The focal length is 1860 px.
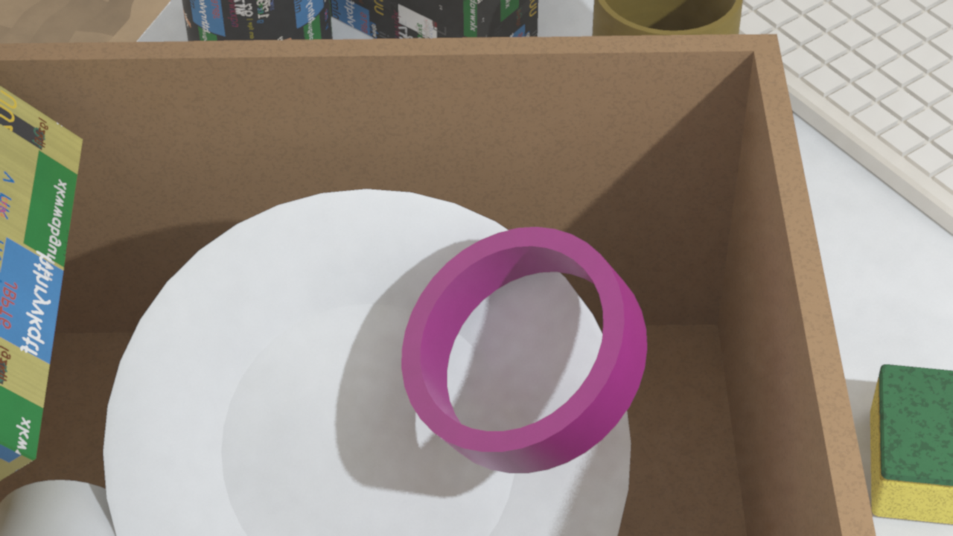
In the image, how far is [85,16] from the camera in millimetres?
2015

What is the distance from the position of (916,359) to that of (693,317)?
10.5 centimetres

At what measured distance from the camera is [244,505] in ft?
2.430

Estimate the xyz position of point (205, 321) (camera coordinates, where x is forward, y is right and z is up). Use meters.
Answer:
(0.742, -0.108, -0.021)

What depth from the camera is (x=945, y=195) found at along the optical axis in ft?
3.037

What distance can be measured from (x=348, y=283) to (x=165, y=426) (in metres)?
0.092

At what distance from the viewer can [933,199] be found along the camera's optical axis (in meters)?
0.925

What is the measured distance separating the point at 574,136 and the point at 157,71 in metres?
0.177

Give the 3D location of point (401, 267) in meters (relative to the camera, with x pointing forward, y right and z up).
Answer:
(0.753, -0.030, 0.000)

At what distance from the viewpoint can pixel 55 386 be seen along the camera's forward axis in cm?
85.7

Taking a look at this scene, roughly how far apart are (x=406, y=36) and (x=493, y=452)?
0.383 m

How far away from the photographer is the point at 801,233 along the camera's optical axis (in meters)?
0.688

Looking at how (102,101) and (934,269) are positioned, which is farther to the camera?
(934,269)

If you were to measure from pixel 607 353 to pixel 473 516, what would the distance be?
104 mm

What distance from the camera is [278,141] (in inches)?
31.23

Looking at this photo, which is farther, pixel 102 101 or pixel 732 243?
pixel 732 243

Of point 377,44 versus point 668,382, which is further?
point 668,382

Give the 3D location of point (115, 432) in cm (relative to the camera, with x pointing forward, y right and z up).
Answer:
(72.8, -14.1, -6.4)

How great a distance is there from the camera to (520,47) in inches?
30.05

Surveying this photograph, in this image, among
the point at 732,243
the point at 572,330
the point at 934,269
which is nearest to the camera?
the point at 572,330

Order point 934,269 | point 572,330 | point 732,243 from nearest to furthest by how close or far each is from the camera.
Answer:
point 572,330 < point 732,243 < point 934,269

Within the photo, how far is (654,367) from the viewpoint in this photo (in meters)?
0.863

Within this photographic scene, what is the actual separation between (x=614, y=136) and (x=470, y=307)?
107 millimetres
